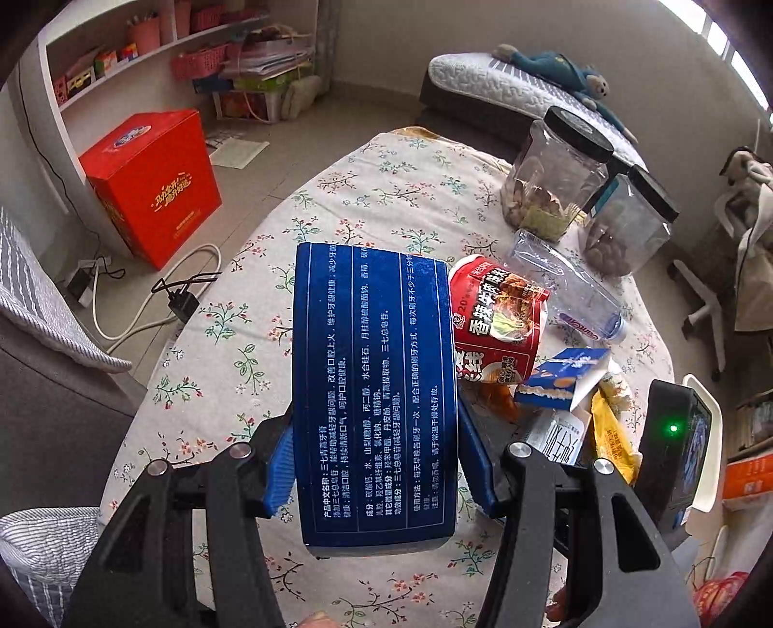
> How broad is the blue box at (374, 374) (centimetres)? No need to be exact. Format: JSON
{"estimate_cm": 6}
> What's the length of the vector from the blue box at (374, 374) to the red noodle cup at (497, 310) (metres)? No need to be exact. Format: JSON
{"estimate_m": 0.15}
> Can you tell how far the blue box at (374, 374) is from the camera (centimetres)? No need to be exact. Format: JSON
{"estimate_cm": 10}
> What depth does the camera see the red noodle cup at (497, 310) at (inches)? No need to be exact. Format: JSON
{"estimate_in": 8}
